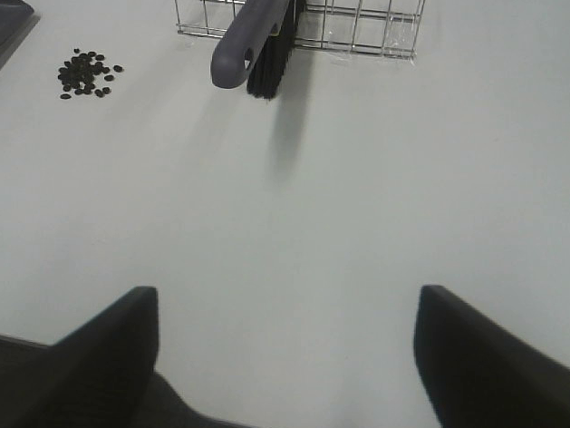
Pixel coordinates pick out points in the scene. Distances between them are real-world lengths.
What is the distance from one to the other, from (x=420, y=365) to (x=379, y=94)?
1.441 feet

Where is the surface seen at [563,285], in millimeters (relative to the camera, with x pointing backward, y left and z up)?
(-381, -231, -59)

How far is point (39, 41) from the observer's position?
0.57 m

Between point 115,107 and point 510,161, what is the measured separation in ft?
1.38

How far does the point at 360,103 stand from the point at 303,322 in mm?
262

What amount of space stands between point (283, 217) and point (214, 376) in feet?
0.49

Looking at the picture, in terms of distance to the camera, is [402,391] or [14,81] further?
[14,81]

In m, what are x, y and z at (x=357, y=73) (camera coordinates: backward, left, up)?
(-0.534, -0.086, 0.166)

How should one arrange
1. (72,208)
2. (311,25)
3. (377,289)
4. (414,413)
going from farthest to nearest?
1. (311,25)
2. (72,208)
3. (377,289)
4. (414,413)

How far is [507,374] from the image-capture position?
79 millimetres

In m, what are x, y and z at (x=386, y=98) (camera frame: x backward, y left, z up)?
(-0.511, -0.115, 0.131)

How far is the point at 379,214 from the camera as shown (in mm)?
421

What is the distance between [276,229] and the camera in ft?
1.35

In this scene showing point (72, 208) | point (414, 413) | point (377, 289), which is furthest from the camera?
point (72, 208)

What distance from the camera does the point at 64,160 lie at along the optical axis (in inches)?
18.06

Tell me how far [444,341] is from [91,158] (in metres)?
0.43

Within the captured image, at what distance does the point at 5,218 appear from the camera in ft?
1.38

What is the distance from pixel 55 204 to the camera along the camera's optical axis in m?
0.43

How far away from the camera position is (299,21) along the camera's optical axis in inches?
23.24

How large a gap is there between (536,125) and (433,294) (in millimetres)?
454

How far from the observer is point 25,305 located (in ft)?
1.23

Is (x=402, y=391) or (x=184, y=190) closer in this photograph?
(x=402, y=391)
